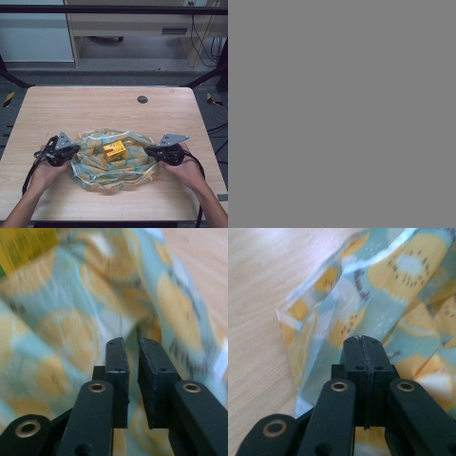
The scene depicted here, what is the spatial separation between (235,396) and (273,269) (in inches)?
5.58

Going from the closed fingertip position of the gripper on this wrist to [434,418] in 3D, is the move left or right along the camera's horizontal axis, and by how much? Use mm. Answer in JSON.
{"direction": "right", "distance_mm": 17}

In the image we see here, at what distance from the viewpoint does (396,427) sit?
0.237ft

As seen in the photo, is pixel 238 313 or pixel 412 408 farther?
pixel 238 313

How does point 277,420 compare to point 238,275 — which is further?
point 238,275

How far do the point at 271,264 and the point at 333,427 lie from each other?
0.724 ft

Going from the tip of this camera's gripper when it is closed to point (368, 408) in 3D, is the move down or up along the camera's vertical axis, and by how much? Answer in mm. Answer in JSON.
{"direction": "down", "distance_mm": 19}

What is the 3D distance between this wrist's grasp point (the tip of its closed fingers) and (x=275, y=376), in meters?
0.074

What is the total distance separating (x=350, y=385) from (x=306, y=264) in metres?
0.184

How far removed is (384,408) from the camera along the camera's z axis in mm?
82

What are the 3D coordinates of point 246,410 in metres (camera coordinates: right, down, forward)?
(-0.067, 0.048, 0.144)

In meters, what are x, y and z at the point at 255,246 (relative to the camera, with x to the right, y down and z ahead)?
(-0.108, -0.119, 0.254)

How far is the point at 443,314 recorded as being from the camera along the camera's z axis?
162 millimetres

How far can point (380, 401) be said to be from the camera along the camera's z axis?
0.082 meters

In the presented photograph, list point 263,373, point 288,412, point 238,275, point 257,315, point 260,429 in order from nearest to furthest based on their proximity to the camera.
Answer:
point 260,429 < point 288,412 < point 263,373 < point 257,315 < point 238,275

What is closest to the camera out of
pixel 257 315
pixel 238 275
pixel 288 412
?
pixel 288 412

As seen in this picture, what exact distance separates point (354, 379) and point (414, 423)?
3.0 centimetres

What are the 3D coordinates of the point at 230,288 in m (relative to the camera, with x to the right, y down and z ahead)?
(-0.118, -0.057, 0.216)

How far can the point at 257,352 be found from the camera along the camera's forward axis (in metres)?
0.168

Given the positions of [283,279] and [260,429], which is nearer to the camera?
[260,429]

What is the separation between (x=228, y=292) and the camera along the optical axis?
213 millimetres

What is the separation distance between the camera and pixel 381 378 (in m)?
0.081

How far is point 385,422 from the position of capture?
82 mm

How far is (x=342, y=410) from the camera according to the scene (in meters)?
0.062

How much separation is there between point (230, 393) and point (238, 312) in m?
0.082

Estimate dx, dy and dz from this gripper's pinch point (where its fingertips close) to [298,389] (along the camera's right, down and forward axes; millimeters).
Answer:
(-39, 26, 31)
